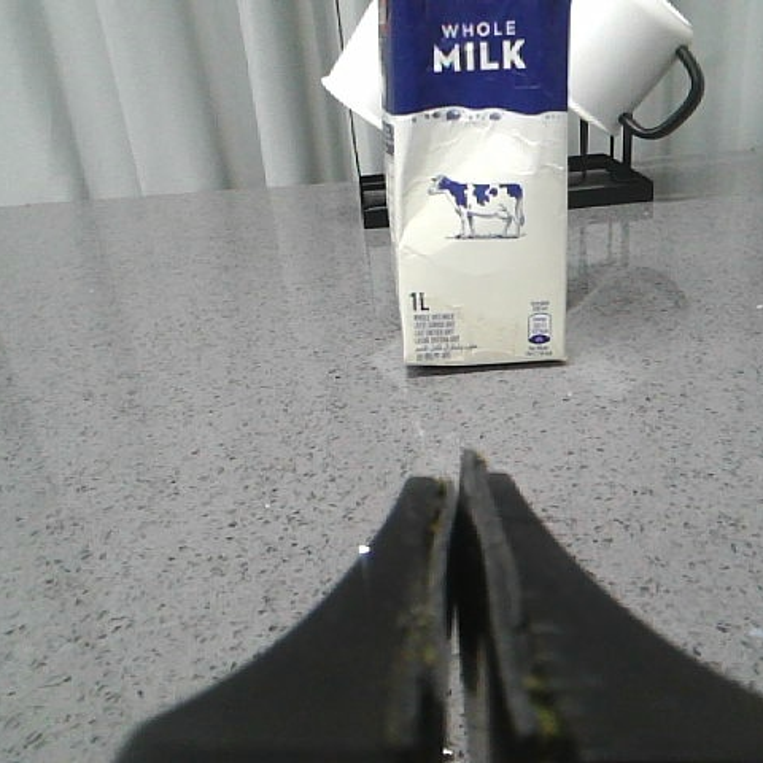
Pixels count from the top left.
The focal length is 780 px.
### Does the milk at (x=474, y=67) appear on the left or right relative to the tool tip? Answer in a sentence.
With respect to the fingers, the milk is located on the right.

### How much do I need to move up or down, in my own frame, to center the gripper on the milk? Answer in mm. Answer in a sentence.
The up/down offset of the milk from the tool axis, in the gripper frame, is 67 mm up.

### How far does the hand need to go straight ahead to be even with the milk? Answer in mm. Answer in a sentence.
The forward distance from the fingertips along the gripper's axis to the milk is 221 mm.

